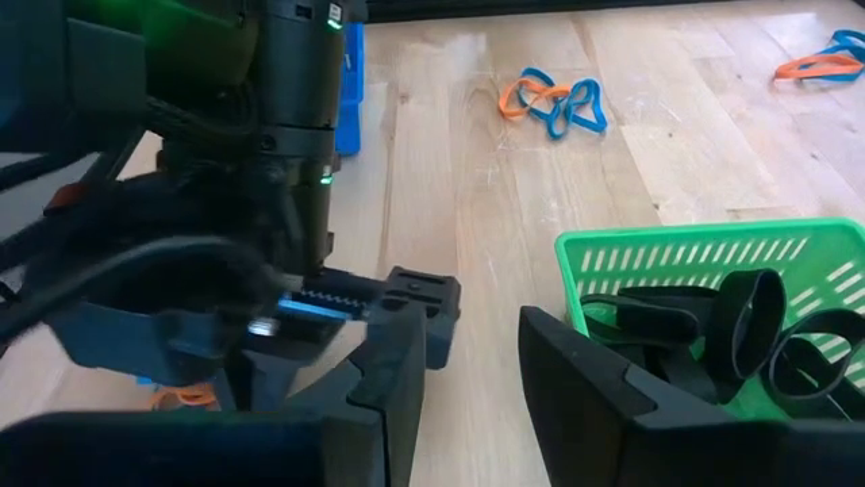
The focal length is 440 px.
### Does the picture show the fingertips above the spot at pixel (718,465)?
yes

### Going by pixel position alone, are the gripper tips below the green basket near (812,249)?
yes

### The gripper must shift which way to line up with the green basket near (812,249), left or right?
right

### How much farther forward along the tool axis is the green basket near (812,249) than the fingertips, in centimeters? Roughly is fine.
12

